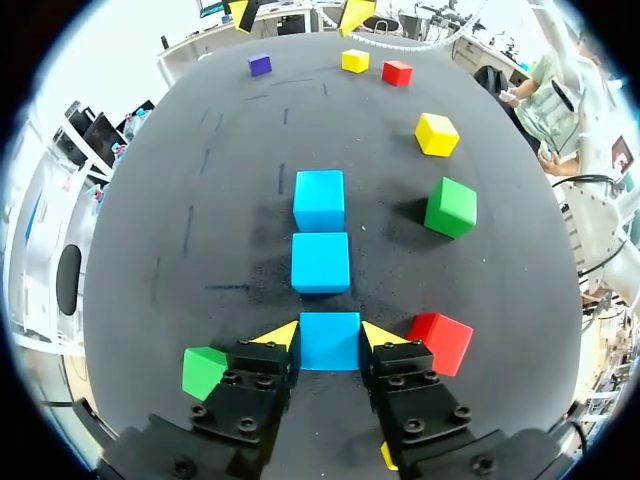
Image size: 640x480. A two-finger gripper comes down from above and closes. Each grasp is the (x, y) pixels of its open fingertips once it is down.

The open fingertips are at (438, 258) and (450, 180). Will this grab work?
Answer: Yes

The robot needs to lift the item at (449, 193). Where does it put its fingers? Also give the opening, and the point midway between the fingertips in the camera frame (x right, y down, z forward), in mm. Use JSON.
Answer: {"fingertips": [[405, 193], [480, 234]], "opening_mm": 71, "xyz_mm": [89, -23, 143]}

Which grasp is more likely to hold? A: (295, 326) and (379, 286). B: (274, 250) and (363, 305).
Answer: B

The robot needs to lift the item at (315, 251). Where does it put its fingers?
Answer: [[281, 269], [362, 268]]

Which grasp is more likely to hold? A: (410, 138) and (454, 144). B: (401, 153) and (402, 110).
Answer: A

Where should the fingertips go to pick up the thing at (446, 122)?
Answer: [[404, 137], [458, 144]]

